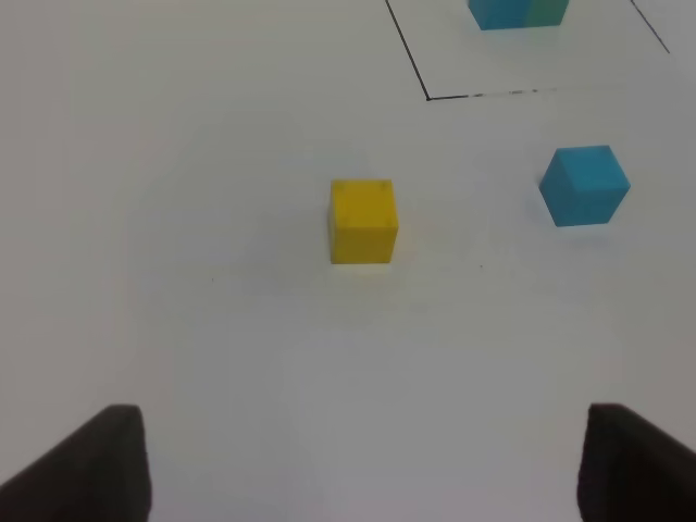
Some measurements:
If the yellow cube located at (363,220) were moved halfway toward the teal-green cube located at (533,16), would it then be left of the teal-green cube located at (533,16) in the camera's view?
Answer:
yes
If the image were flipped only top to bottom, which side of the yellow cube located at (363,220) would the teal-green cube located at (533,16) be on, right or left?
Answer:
right
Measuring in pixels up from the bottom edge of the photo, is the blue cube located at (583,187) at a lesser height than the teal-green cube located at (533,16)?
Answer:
yes
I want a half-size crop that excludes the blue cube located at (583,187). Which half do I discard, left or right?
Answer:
right
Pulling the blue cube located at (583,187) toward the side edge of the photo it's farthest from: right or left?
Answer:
left
